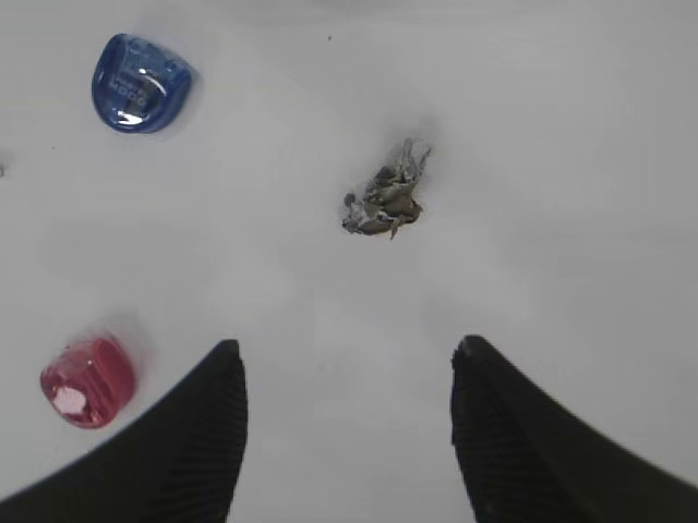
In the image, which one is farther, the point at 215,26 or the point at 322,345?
the point at 322,345

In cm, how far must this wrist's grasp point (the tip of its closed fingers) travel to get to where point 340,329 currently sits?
15.1

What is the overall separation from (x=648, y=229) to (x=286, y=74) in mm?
184

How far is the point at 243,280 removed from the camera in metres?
0.27

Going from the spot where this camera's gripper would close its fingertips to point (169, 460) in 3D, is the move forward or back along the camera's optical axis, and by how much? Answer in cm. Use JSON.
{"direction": "back", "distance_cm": 4.8}

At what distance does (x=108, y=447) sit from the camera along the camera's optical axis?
0.08 m

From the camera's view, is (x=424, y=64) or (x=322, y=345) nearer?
(x=424, y=64)

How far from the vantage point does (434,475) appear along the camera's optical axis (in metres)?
0.28

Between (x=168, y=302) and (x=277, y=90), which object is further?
(x=168, y=302)

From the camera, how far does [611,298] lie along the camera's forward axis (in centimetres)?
25.9

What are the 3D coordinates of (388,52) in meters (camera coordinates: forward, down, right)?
(0.246, -0.086, 0.017)

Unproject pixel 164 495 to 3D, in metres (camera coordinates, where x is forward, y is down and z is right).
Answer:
(0.070, 0.033, -0.024)

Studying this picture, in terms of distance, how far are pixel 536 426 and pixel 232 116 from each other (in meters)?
0.21

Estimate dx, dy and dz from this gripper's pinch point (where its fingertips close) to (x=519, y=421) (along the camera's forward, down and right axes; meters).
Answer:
(-0.038, 0.002, 0.027)

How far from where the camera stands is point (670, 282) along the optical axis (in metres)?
0.26

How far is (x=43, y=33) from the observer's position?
0.25 meters

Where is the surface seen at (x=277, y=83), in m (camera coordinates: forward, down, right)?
(0.251, -0.074, -0.034)

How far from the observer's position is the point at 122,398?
0.885ft

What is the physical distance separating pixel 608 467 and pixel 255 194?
0.21m

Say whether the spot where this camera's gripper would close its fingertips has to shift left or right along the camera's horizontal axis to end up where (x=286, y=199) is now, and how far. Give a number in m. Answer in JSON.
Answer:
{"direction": "left", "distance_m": 0.030}

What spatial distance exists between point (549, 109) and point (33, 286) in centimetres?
26.8

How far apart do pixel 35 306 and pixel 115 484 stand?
249mm

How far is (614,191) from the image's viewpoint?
250mm

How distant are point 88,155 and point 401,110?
0.15m

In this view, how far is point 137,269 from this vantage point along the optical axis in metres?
0.27
